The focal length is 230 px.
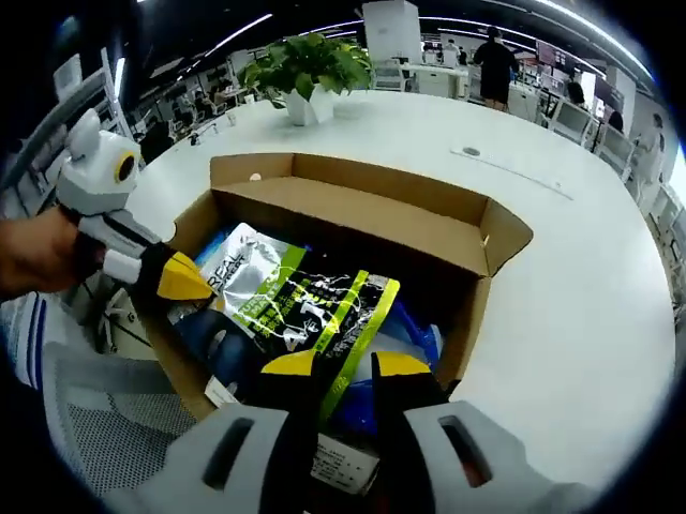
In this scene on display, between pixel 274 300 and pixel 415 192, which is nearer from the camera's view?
pixel 274 300

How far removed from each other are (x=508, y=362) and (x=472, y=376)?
1.57 inches

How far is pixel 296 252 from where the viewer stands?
0.579ft

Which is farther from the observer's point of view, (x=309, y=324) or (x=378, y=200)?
(x=378, y=200)

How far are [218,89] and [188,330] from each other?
6820mm

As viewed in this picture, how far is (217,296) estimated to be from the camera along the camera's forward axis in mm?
162

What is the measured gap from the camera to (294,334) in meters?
0.132

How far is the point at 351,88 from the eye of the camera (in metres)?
0.542

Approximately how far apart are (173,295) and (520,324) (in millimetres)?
308

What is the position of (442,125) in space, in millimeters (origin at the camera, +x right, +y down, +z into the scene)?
(263, -341, 494)

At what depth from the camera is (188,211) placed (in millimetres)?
214

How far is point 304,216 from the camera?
6.75 inches

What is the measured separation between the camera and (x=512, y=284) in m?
0.193

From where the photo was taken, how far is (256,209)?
20.5cm

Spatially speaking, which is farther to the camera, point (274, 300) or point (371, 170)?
point (371, 170)

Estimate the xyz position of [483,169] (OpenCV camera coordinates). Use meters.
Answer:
(0.258, -0.154, 0.338)

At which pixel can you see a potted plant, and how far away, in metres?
[306,70], 0.426 metres

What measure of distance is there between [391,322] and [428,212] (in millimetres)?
154

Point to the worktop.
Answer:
[579,278]

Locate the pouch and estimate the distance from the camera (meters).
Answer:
(306, 300), 0.147 meters

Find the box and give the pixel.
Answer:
[364,203]
